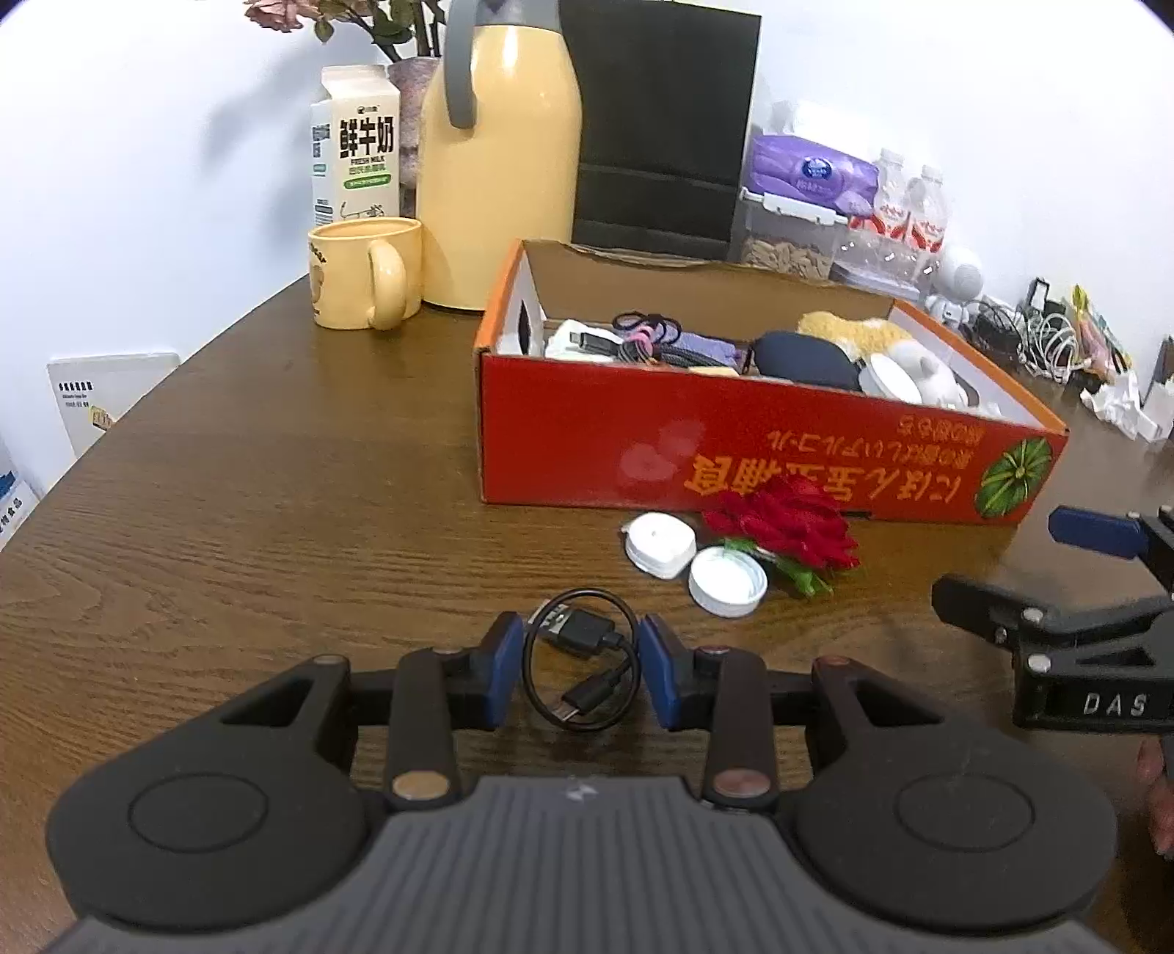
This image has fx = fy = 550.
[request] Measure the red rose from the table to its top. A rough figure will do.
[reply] approximately 33 mm
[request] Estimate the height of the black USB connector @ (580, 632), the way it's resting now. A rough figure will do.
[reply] approximately 19 mm
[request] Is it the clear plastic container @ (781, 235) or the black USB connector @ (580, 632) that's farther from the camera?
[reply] the clear plastic container
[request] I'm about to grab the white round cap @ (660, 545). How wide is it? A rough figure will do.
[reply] approximately 29 mm
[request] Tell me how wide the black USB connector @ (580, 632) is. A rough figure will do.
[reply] approximately 15 mm
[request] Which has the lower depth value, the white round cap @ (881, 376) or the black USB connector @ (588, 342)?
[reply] the white round cap
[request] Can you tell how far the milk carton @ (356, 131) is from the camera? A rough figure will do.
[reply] approximately 402 mm
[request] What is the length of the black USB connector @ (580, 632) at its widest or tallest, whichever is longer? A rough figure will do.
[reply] approximately 23 mm
